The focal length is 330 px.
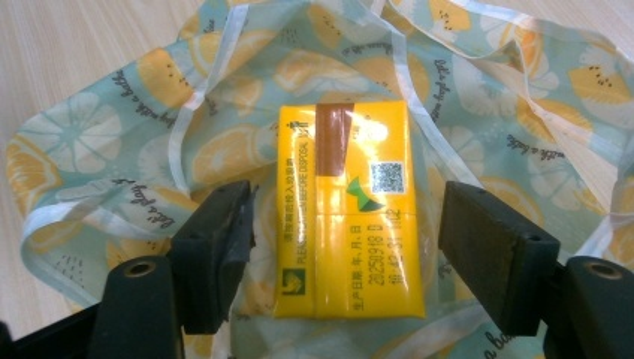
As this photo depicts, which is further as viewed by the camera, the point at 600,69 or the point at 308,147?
the point at 600,69

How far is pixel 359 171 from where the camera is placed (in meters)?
0.092

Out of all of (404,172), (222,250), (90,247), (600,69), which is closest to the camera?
(222,250)

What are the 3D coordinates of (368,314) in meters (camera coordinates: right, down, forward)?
(0.013, 0.035, 0.083)

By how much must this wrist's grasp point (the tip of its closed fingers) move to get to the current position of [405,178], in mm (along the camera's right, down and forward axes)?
(16, -7, -21)

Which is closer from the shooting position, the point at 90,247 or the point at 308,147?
the point at 308,147

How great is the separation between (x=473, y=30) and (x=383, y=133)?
14.0 cm

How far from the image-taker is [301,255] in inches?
3.42

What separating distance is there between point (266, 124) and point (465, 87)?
108 mm

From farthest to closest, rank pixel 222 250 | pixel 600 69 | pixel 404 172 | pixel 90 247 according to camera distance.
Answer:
pixel 600 69 → pixel 90 247 → pixel 404 172 → pixel 222 250

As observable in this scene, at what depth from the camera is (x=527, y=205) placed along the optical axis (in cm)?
16.5

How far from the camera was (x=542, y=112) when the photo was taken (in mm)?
172

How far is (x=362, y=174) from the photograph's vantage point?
0.092 m

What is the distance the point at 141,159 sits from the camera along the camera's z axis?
16.8cm

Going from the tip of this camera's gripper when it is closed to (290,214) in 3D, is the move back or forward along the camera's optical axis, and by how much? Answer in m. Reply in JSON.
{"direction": "back", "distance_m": 0.022}

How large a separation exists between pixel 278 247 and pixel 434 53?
0.146m

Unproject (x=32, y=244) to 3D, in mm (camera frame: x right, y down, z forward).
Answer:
(-103, 24, 117)

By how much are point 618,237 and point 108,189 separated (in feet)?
0.576

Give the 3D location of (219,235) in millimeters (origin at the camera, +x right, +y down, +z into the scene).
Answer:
(-21, 12, 70)

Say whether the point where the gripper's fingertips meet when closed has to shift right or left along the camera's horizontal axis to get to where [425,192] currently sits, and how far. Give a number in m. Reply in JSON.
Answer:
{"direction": "right", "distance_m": 0.046}

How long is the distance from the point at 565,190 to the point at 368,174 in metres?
0.127

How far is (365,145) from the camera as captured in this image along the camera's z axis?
95 mm

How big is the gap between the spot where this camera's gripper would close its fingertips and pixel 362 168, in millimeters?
22

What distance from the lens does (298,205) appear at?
9.1cm

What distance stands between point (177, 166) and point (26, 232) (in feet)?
0.237

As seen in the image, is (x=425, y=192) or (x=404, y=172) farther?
(x=425, y=192)

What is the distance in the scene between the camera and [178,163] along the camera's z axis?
176 mm
